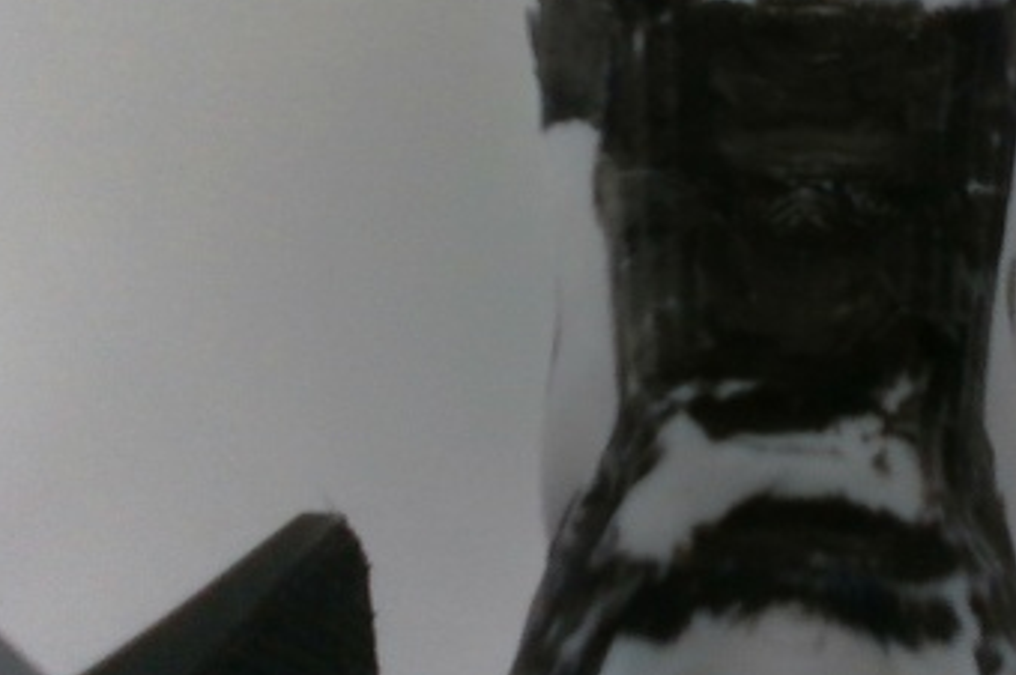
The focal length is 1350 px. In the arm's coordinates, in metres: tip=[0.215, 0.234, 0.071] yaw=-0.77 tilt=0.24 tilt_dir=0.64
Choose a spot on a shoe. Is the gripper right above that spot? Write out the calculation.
Shoe: at (781, 285)
Where the gripper would land: (771, 625)
Offset right in the image ≈ 0.000 m
Offset up in the image ≈ 0.030 m
Image right, in the arm's axes = (cos(yaw), sin(yaw)) = (cos(-0.77), sin(-0.77)) = (0.718, -0.696)
Image up, in the arm's axes = (-sin(yaw), cos(yaw)) = (0.696, 0.718)
Move = offset right × image right + offset up × image up = 0.000 × (0.718, -0.696) + 0.030 × (0.696, 0.718) = (0.021, 0.022) m
New position = tip + move = (0.215, 0.234) + (0.021, 0.022) = (0.236, 0.256) m
Distance to move = √(0.021² + 0.022²) = 0.030 m
Lined up (within 0.02 m)? 0.030 ≥ 0.02, so no
